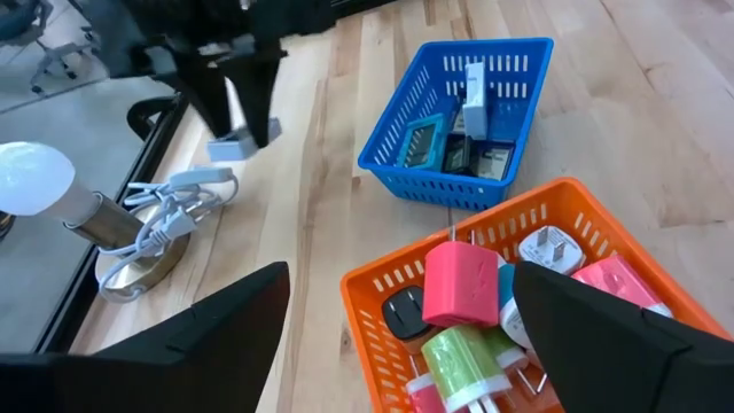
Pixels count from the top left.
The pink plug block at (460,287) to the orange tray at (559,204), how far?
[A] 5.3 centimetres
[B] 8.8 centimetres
B
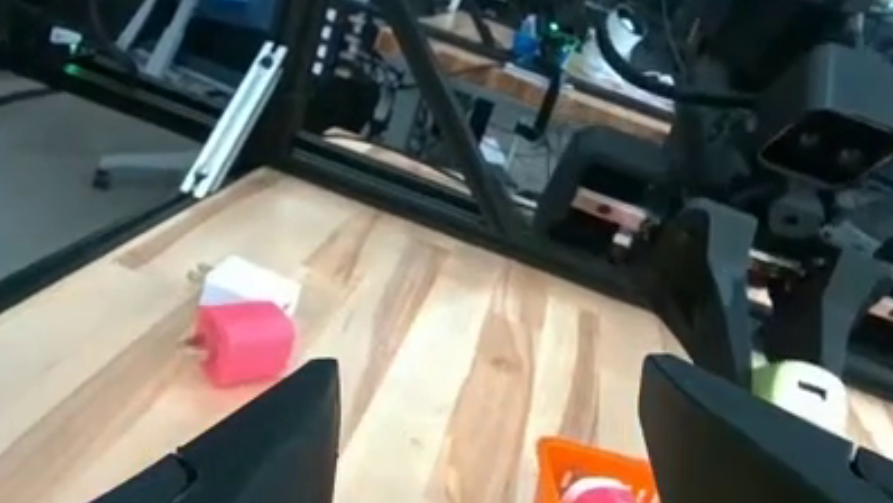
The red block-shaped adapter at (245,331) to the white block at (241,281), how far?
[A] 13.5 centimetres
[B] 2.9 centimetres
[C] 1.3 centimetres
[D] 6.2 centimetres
D
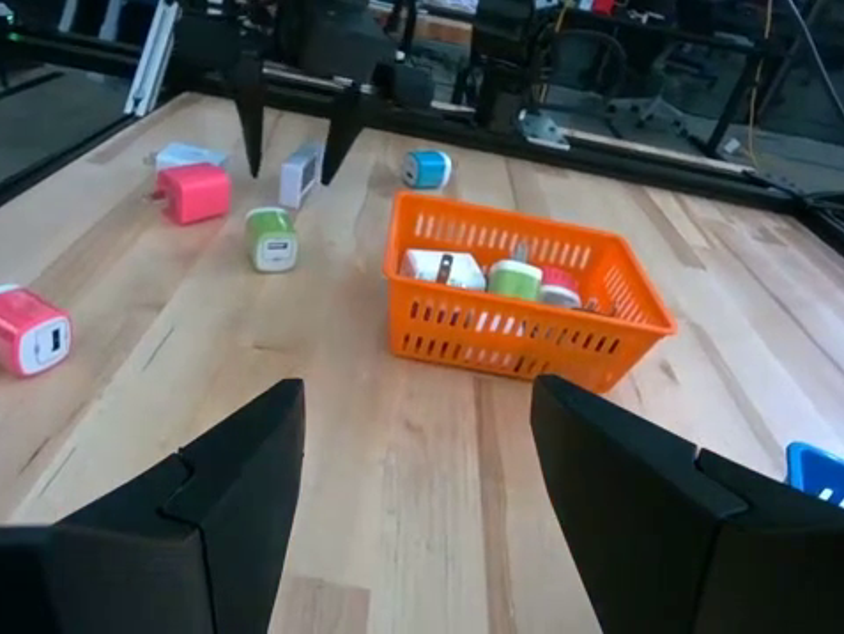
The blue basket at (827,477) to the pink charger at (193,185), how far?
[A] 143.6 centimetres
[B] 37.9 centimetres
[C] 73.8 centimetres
B
